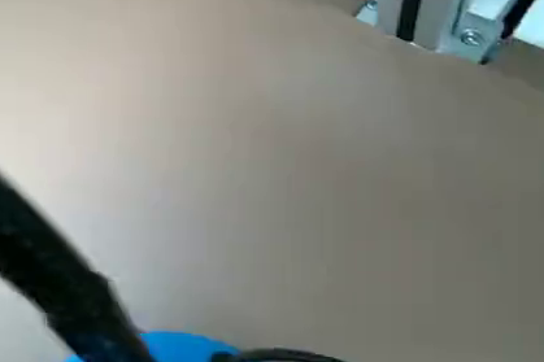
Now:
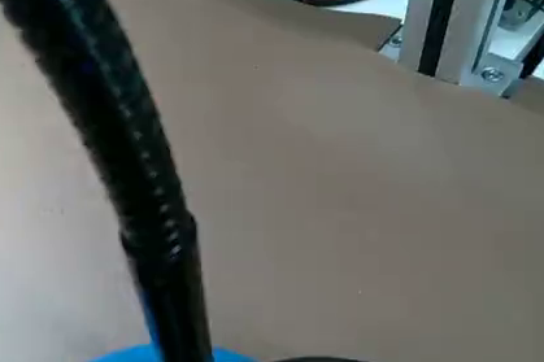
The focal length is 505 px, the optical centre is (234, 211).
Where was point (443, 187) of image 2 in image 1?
[416, 163]
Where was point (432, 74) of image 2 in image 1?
[410, 39]
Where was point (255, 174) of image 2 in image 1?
[229, 155]
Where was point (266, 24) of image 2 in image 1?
out of view
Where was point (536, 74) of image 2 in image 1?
[519, 33]
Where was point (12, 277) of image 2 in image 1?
hidden
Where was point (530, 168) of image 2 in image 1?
[504, 139]
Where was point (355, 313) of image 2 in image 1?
[326, 295]
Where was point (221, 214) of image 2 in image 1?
[197, 198]
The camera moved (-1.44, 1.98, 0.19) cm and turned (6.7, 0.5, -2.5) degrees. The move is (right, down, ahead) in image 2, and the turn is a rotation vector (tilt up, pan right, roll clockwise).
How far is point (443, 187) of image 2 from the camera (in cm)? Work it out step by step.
Match in image 1: (416, 163)
Lens distortion: small
Without the rotation = (416, 163) rotated by (-6.7, -0.5, 2.5) degrees = (411, 230)
Parallax in y = 230 - 187 = 43 px
Pixels from centre = 230 - 211 = 19 px
Depth = (focal length * move down - pixels from centre * move ahead) / parallax = (505 * 1.98 - 19 * 0.19) / 43 = (999.9 - 3.61) / 43 = 996.29 / 43 = 23.2 cm
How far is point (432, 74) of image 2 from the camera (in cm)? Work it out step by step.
Match in image 1: (410, 39)
Lens distortion: small
Without the rotation = (410, 39) rotated by (-6.7, -0.5, 2.5) degrees = (406, 110)
Parallax in y = 110 - 74 = 36 px
Pixels from centre = 110 - 211 = -101 px
Depth = (focal length * move down - pixels from centre * move ahead) / parallax = (505 * 1.98 - (-101) * 0.19) / 36 = (999.9 - (-19.19)) / 36 = 1019.09 / 36 = 28.3 cm
